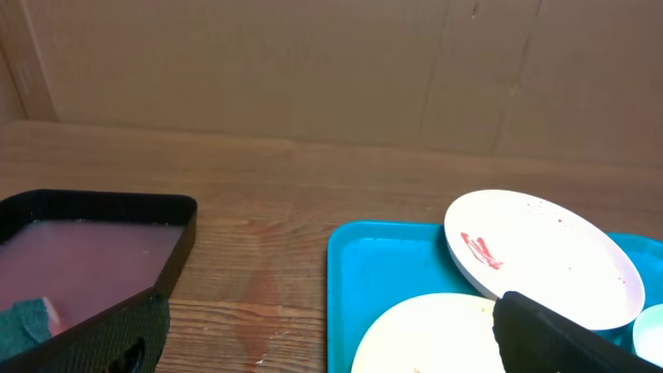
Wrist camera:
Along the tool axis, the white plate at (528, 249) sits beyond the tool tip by 240 mm.
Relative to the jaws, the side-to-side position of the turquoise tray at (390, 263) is 60 mm to the right.
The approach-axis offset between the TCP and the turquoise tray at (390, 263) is 209 mm.
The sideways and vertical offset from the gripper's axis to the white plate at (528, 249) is 223 mm to the right and 157 mm down.
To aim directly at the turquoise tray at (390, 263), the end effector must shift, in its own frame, down.
